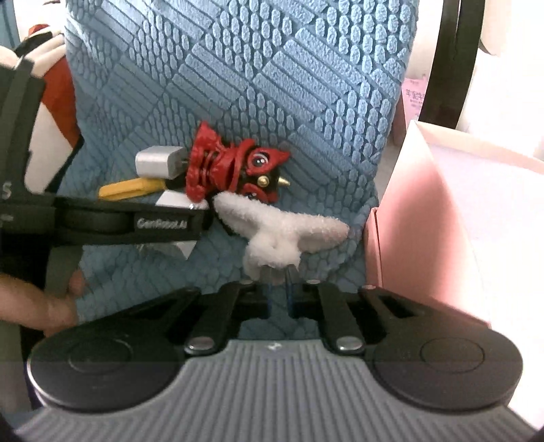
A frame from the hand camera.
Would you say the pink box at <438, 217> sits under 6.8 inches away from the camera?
Yes.

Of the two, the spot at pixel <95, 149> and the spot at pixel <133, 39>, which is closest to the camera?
The spot at pixel <133, 39>.

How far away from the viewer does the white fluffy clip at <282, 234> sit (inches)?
6.8 inches.

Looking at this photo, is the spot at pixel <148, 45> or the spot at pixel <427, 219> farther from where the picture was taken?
The spot at pixel <148, 45>.

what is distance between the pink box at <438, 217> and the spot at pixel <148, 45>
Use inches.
10.6 inches.

